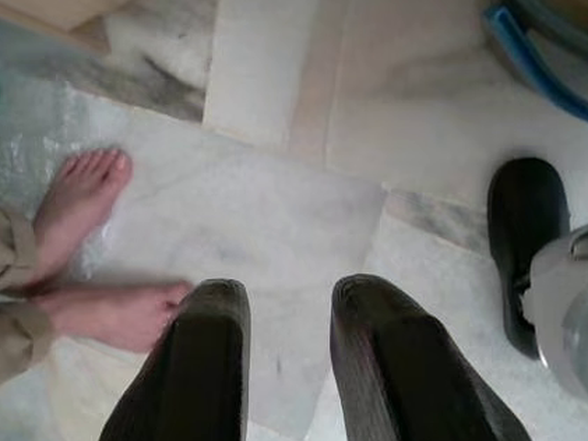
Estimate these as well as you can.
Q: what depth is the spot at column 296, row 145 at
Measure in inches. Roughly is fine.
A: 26in
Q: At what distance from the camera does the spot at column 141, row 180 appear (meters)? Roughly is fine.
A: 0.72m
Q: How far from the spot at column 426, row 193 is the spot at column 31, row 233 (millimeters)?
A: 427mm
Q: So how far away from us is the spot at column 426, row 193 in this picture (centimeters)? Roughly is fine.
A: 63cm
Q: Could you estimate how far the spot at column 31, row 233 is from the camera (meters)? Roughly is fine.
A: 0.57m
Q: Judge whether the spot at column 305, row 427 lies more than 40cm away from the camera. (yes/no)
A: Yes
